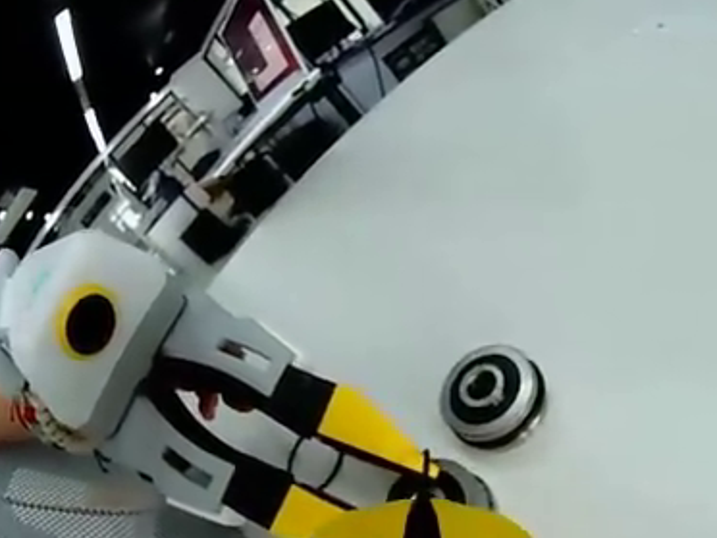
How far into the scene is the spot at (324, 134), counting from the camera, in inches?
Roughly 99.1 in.
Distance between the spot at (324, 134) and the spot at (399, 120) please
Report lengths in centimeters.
Roughly 211.4 cm.
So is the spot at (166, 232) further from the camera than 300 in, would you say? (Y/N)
N.
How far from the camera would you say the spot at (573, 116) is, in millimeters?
Roughly 275 mm.
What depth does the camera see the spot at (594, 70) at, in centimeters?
Roughly 30.9 cm.
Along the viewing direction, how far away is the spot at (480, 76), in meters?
Roughly 0.475 m.
